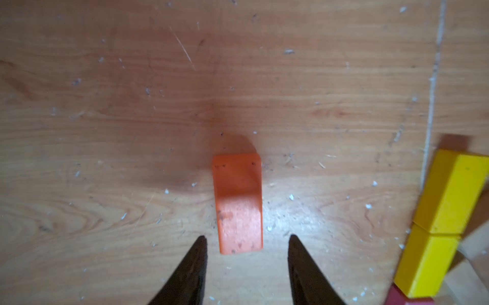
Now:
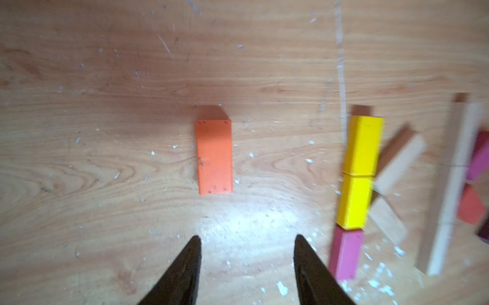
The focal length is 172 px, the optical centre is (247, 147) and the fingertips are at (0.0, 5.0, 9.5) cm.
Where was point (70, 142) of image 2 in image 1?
[68, 176]
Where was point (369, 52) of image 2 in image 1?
[481, 57]
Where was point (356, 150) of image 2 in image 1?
[443, 200]
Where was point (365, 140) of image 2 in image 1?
[459, 188]
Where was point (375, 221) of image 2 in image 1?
[452, 289]
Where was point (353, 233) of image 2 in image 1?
[419, 303]
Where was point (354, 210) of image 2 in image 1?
[426, 276]
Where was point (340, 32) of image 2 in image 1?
[441, 27]
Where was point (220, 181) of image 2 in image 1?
[247, 238]
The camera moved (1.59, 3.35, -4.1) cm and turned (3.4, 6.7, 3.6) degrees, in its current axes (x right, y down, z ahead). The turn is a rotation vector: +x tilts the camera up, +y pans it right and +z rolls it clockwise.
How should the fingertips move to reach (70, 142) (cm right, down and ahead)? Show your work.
Match in image 1: (68, 176)
Lens distortion: small
With the camera's turn undone = (68, 176) rotated by (-3.4, -6.7, -3.6) degrees = (20, 206)
Shift in y = 206 - 142 = 64 px
Pixels from centre = 206 - 147 = 59 px
Depth = (focal length · move down - pixels from centre · move ahead) / shift = (172 · 3.35 - 59 · (-4.1)) / 64 = (576.2 - (-241.9)) / 64 = 818.1 / 64 = 12.8 cm
Right of the camera = (x - centre x) · depth / focal length = (70 - 247) · 12.8 / 172 = -13.2 cm
Down from the camera = (y - centre y) · depth / focal length = (142 - 147) · 12.8 / 172 = -0.4 cm
Offset = (right, down, depth) - fingertips = (-13.2, -0.4, 12.8) - (0.0, 5.0, 9.5) = (-13.2, -5.4, 3.3) cm
Between the fingers? no
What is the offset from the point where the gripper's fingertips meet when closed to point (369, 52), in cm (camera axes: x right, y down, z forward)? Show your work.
Match in image 1: (481, 57)
Lens distortion: small
With the camera's turn undone = (481, 57) rotated by (-3.4, -6.7, -3.6) degrees = (422, 69)
Shift in x = 422 - 369 = 53 px
Pixels from centre = 422 - 247 = 175 px
Depth = (focal length · move right - pixels from centre · move ahead) / shift = (172 · 1.59 - 175 · (-4.1)) / 53 = (273.48 - (-717.5)) / 53 = 990.98 / 53 = 18.7 cm
Right of the camera ≈ 13.3 cm
Down from the camera ≈ -9.7 cm
Offset = (right, down, depth) - fingertips = (13.3, -9.7, 18.7) - (0.0, 5.0, 9.5) = (13.3, -14.7, 9.2) cm
Between the fingers? no
